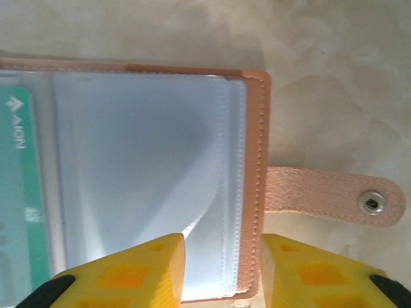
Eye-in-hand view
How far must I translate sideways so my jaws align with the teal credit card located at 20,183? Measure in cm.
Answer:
Approximately 7.6 centimetres to the left.
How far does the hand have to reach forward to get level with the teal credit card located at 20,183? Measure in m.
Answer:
0.016 metres along the approach axis.
